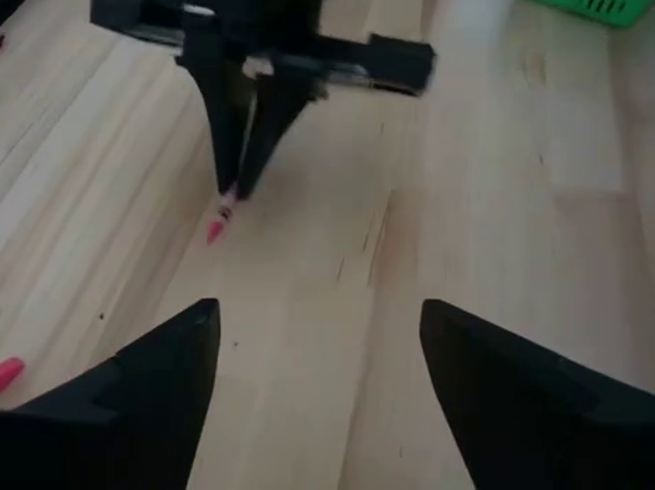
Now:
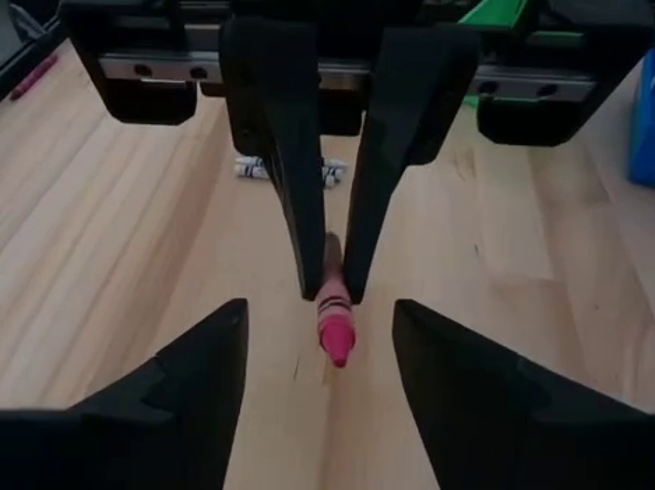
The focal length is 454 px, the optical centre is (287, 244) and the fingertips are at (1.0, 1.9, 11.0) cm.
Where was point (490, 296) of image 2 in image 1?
[553, 209]
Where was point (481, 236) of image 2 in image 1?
[547, 146]
